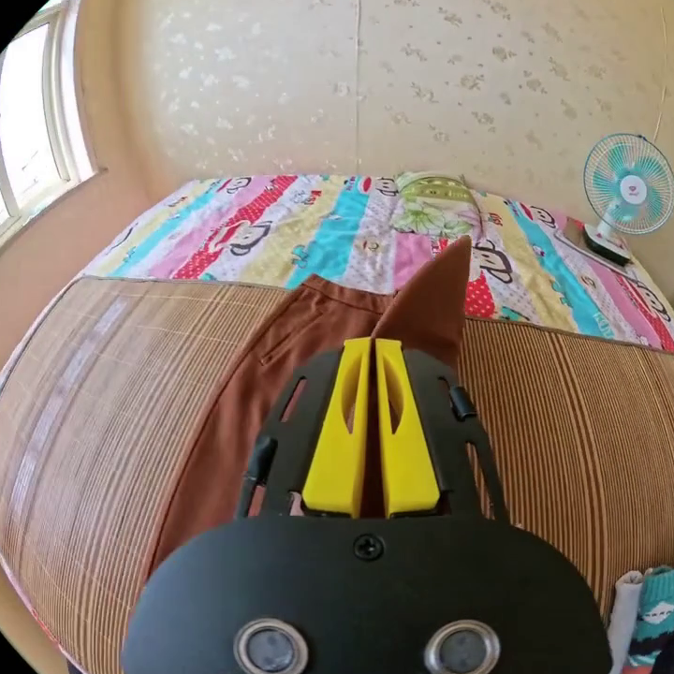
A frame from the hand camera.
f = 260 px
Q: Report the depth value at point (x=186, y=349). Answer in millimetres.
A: 444
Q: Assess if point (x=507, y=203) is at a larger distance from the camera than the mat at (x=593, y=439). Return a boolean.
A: true
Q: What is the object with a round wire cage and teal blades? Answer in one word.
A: Fan
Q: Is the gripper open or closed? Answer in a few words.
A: Closed, or nearly so
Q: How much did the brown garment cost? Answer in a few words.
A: Can't tell from the photo
